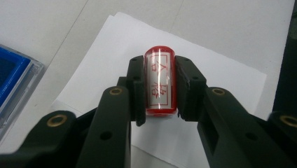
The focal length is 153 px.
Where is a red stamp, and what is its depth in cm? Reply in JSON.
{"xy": [160, 82], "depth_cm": 10.0}
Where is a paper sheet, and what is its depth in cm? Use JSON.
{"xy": [210, 70], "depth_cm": 13.9}
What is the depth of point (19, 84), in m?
0.124
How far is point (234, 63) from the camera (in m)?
0.142
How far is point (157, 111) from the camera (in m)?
0.097
